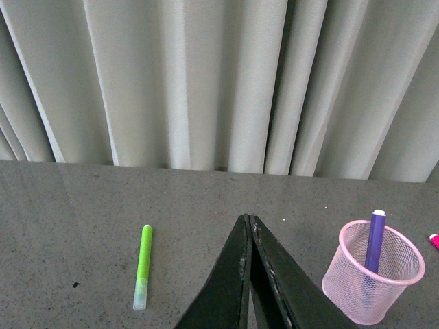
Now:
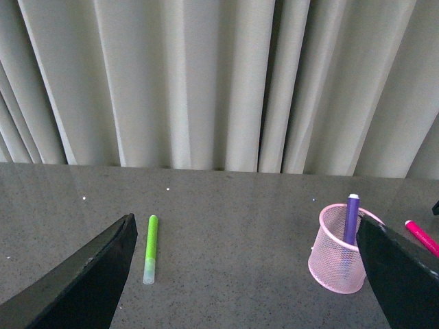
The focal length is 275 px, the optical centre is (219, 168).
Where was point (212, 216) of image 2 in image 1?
[213, 226]
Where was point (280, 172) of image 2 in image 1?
[288, 174]
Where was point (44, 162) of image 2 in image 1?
[29, 160]
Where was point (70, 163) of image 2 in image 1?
[58, 161]
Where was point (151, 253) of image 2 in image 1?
[143, 272]
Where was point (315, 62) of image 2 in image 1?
[333, 53]
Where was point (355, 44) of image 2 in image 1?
[380, 32]
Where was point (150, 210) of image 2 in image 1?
[144, 217]
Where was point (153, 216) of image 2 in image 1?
[147, 226]
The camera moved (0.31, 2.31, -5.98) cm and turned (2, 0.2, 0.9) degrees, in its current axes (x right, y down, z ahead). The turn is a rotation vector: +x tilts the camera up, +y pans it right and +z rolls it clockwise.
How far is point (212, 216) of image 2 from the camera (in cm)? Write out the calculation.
Same point in image 1: (213, 226)
Lens distortion: small
Corrected for the turn = (213, 226) rotated by (-2, -0.2, -0.9) degrees = (213, 236)
Disparity in y = 236 - 216 = 20 px
Pixels from centre = 236 - 168 = 68 px
Depth = (focal length * move down - pixels from centre * move ahead) / disparity = (275 * 2.31 - 68 * (-5.98)) / 20 = (635.25 - (-406.64)) / 20 = 1041.89 / 20 = 52.1 cm
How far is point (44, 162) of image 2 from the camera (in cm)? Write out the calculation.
Same point in image 1: (29, 160)
Lens distortion: small
Corrected for the turn = (29, 160) rotated by (-2, -0.2, -0.9) degrees = (28, 173)
Disparity in x = 28 - 44 = -16 px
Pixels from centre = 28 - 219 = -191 px
Depth = (focal length * move right - pixels from centre * move ahead) / disparity = (275 * 0.31 - (-191) * (-5.98)) / (-16) = (85.25 - 1142.18) / (-16) = -1056.93 / (-16) = 66.1 cm
